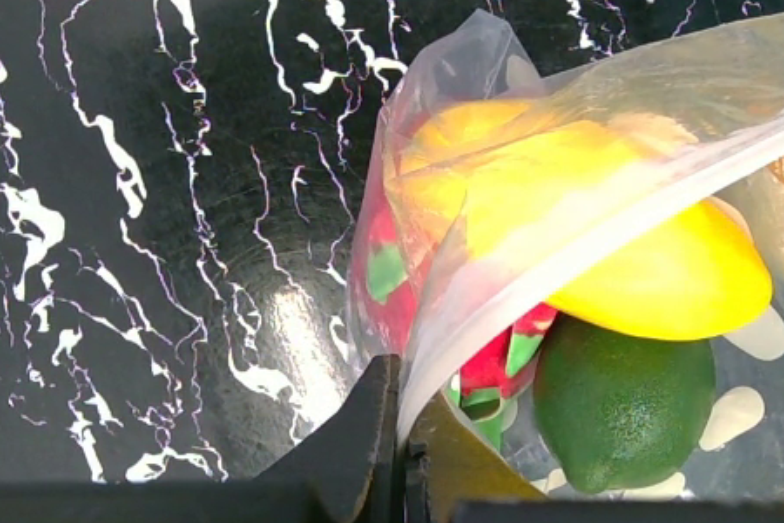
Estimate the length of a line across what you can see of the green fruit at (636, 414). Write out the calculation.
True span ≈ 6.4 cm
Endpoints: (533, 397), (705, 426)
Span in pixels = √((705 - 533)² + (426 - 397)²) = 174 px
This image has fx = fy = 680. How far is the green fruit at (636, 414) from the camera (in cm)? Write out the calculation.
Depth = focal length · true span / span in pixels = 680 · 6.4 / 174 = 25.0 cm
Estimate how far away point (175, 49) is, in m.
0.331
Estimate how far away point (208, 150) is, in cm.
33.6
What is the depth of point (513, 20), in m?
0.328
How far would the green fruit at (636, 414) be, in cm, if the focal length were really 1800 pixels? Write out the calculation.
Depth = focal length · true span / span in pixels = 1800 · 6.4 / 174 = 66.2 cm
